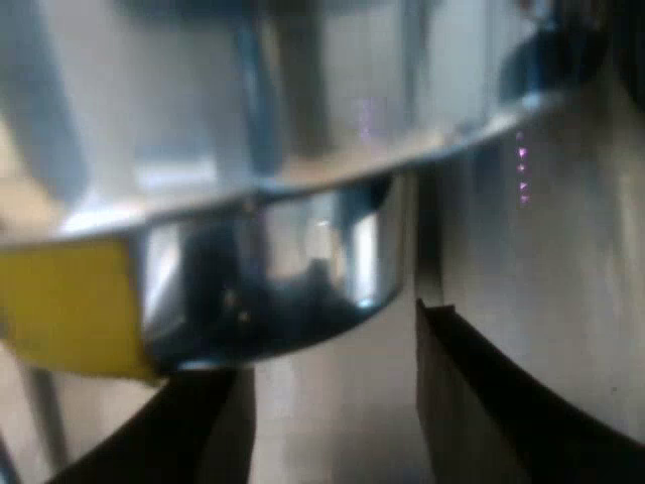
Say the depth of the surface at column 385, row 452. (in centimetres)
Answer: Roughly 17.4cm.
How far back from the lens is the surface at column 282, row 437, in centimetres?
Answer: 17.4cm from the camera.
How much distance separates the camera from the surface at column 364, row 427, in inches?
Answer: It's roughly 6.8in from the lens.
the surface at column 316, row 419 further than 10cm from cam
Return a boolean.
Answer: true
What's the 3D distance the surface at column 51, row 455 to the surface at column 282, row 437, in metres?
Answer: About 0.067m apart.
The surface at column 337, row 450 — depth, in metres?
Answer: 0.175m, roughly.
